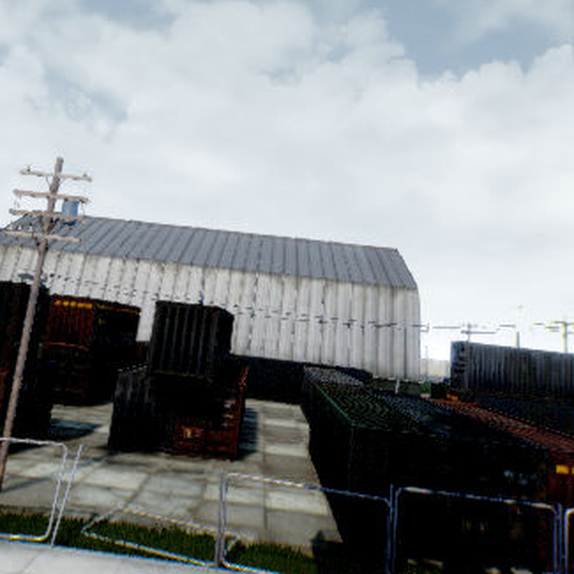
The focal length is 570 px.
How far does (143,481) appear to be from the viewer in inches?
772

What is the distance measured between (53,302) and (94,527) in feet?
65.0

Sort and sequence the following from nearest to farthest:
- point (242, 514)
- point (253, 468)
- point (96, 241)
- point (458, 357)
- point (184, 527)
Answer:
point (184, 527) → point (242, 514) → point (253, 468) → point (458, 357) → point (96, 241)

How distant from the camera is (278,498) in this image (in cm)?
1972

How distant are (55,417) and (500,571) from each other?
2081 cm

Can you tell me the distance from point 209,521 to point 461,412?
41.5 feet

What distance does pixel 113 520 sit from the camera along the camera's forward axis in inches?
618

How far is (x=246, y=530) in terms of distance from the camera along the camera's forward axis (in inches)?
643

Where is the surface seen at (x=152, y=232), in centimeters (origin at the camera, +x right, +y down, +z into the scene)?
(-1694, -690, 6915)

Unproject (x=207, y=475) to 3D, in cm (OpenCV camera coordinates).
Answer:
(-297, 666, 2135)

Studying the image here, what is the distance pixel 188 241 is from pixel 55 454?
47854 millimetres

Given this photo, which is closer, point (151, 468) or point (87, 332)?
point (151, 468)

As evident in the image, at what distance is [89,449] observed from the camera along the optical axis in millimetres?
22859

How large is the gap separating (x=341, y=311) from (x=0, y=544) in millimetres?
49072

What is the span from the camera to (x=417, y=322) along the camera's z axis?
60928mm

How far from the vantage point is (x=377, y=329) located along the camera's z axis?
198ft

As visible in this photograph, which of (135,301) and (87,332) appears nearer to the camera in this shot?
(87,332)

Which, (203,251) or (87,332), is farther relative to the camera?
(203,251)

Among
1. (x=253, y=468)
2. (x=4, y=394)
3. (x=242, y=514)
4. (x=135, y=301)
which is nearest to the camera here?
(x=242, y=514)

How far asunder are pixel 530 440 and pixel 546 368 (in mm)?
19286

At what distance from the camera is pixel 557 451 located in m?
16.7

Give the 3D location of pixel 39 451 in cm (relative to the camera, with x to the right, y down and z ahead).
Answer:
(-931, 603, 2158)

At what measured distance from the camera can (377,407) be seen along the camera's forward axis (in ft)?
75.7
